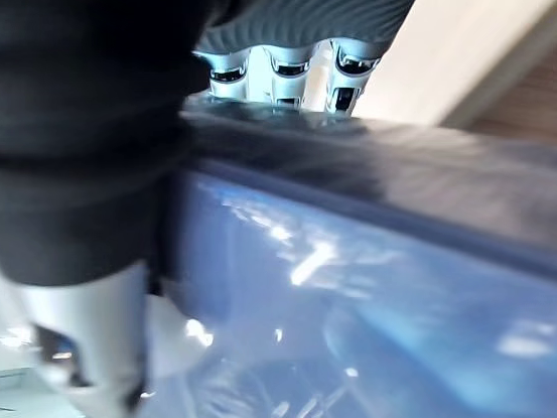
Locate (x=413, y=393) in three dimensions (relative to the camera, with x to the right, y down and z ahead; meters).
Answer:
(0.029, 0.039, 0.065)

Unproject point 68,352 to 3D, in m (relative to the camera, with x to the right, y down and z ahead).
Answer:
(-0.060, 0.041, 0.081)

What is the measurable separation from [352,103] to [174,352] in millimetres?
153

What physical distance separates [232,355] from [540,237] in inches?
2.96

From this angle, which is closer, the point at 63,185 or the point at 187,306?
the point at 63,185

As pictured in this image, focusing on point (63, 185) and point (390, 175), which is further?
point (390, 175)

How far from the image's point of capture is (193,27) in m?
0.06

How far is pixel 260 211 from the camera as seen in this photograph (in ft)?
0.21

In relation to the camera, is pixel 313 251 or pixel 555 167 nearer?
pixel 313 251

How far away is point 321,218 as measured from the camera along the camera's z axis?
0.200ft

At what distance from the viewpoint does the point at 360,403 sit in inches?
2.82

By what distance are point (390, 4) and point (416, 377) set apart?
0.288ft

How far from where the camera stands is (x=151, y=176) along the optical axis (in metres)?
0.06

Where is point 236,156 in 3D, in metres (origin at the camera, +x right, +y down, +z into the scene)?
(-0.010, -0.012, 0.073)

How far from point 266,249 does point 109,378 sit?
0.07 metres

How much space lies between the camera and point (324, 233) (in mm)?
61

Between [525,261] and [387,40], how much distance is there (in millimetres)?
91

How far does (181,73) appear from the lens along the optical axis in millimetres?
63

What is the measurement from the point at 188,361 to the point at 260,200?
0.203ft

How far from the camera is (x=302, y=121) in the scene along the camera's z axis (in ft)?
0.39

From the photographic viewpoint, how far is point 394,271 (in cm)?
5.9
